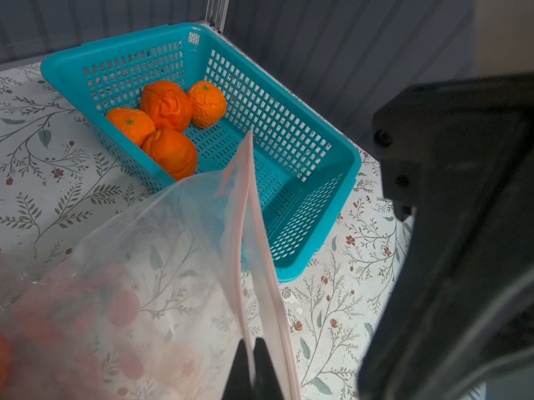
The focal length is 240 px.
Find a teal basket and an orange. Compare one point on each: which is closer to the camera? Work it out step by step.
Teal basket: at (306, 156), depth: about 40.9 cm
Orange: at (165, 103), depth: about 34.5 cm
Comparison: 34.5 < 40.9
Answer: orange
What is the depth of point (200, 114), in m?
0.393
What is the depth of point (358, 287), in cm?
37.9
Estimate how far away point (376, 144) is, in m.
0.112
